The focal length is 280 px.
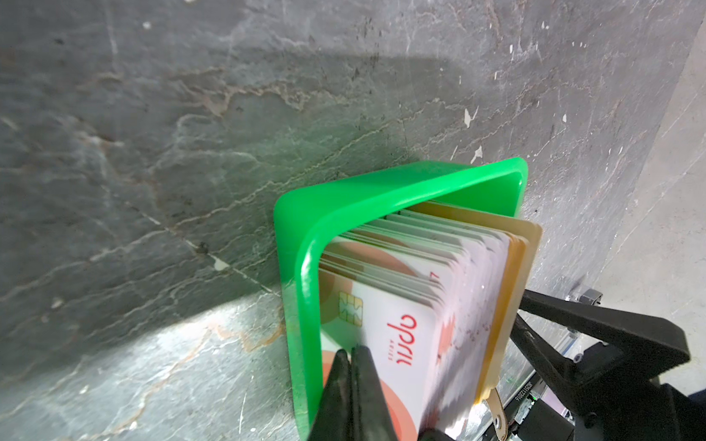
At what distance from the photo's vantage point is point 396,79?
0.352 feet

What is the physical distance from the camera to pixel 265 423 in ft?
0.43

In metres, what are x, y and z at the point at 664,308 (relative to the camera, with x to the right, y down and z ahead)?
(0.565, 0.148, 0.523)

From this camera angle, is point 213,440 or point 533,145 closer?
point 213,440

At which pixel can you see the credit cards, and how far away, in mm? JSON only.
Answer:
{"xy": [409, 315], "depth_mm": 84}

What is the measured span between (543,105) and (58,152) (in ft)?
0.77

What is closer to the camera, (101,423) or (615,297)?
(101,423)

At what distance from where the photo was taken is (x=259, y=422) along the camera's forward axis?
12.9 cm

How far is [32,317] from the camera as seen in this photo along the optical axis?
0.07m

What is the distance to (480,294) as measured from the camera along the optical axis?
4.03 inches

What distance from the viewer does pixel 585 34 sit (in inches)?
7.32

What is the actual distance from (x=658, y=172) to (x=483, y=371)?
603mm

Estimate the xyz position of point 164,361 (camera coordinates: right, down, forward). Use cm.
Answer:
(-6.0, 4.2, 9.3)

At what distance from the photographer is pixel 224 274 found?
9.4 cm

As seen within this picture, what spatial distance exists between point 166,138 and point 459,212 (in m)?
0.10

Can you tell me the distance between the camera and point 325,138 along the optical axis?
98 mm

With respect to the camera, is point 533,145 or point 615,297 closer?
point 533,145

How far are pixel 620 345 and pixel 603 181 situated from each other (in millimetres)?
286
